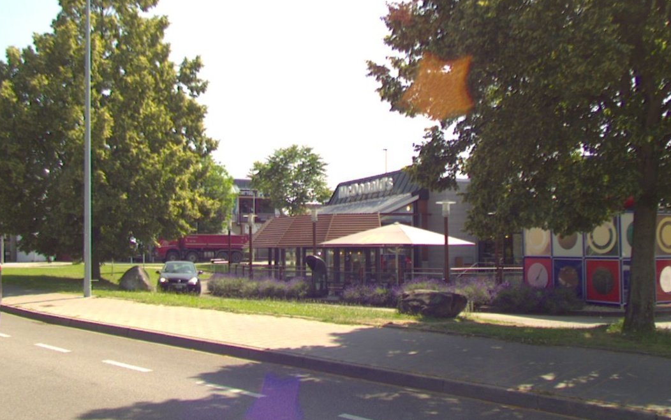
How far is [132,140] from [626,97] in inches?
589

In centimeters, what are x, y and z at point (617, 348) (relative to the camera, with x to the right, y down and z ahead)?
(366, 178, 864)

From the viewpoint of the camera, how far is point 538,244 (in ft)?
65.7

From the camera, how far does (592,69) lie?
7642 millimetres

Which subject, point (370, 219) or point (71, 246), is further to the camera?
point (370, 219)

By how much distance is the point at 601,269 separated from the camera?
18.0 m

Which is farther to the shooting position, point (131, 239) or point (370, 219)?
point (370, 219)

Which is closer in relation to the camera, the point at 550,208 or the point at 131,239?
the point at 550,208

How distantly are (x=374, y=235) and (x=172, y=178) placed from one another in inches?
287

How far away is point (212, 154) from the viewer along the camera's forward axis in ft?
89.9

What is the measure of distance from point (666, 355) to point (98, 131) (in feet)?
51.9

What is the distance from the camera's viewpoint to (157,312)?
13365 mm

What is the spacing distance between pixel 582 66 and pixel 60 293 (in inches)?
614

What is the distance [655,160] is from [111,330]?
9.19 meters

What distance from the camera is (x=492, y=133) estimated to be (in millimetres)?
11366

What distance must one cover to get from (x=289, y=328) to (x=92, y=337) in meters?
3.50

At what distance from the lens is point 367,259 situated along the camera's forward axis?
2813cm

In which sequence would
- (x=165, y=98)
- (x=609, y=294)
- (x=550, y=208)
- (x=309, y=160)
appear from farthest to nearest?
(x=309, y=160)
(x=165, y=98)
(x=609, y=294)
(x=550, y=208)

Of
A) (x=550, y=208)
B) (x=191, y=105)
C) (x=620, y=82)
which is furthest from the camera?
(x=191, y=105)

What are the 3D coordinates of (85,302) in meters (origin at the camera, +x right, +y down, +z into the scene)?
(-6.25, 2.25, 15.36)

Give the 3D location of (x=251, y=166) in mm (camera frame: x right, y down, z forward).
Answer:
(-6216, -3088, 46405)

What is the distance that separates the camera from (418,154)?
1101cm

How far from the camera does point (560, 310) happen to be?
17053 mm
